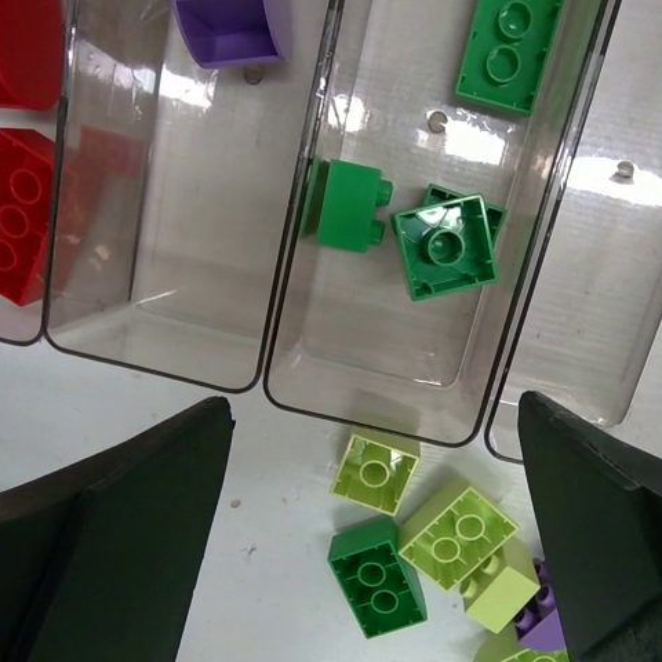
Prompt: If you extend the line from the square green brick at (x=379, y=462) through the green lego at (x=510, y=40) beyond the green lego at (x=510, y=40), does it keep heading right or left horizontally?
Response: right

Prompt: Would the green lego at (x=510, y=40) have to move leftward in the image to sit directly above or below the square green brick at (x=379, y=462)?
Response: yes

